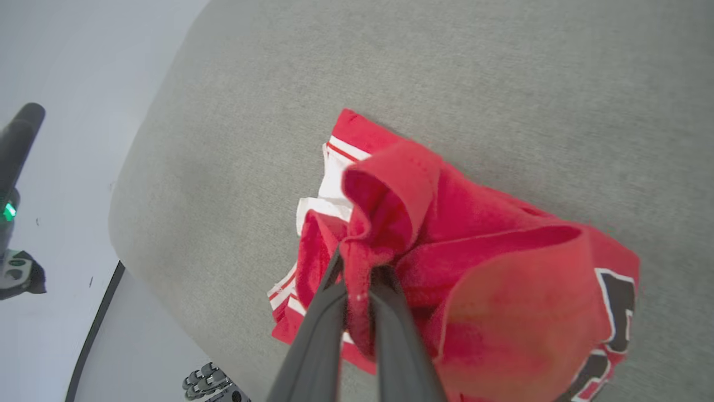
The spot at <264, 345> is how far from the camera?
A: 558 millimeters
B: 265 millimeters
B
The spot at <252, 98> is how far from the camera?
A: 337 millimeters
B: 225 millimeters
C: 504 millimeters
A
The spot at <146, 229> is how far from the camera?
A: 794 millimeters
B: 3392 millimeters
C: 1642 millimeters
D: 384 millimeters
D
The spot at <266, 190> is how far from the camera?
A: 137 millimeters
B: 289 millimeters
B
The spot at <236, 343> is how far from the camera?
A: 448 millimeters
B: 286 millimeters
B
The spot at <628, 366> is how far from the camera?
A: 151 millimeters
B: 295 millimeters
A
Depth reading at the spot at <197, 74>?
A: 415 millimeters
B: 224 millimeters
A
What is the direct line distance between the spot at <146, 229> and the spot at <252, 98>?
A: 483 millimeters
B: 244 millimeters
B
